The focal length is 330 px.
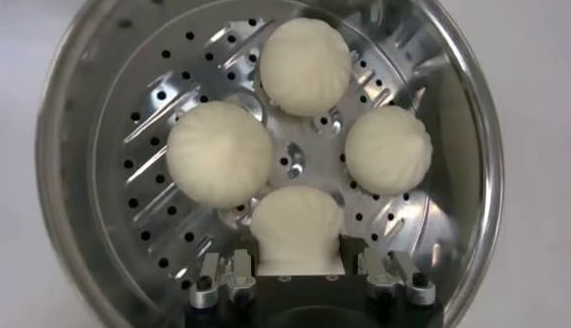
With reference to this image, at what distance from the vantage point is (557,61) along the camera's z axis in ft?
1.27

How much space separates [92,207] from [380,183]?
7.96 inches

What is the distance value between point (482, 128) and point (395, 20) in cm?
10.8

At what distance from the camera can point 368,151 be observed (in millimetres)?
245

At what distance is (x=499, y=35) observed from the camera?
392 mm

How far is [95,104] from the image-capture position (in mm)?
218

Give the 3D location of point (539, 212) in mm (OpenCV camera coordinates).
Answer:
(288, 55, 367)

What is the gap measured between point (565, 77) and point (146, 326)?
500 mm

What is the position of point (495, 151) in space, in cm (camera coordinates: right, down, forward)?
(15.1, -0.9, 23.4)

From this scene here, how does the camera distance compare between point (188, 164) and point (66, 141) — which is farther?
point (188, 164)

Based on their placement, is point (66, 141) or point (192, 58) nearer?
point (66, 141)

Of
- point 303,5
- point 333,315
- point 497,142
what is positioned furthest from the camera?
point 303,5

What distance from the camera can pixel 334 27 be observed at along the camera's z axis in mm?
296

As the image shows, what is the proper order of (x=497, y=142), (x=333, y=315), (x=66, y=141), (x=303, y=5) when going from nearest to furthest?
(x=333, y=315)
(x=66, y=141)
(x=497, y=142)
(x=303, y=5)

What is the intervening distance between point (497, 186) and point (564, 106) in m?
0.26

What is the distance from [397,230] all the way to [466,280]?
0.238 ft

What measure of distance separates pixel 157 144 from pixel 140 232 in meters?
0.07

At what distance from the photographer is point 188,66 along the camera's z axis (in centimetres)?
26.0

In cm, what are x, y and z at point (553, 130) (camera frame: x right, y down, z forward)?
(31.5, -4.0, 38.3)

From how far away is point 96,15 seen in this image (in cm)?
18.1

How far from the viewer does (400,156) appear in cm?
23.8

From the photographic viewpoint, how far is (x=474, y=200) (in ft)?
0.78
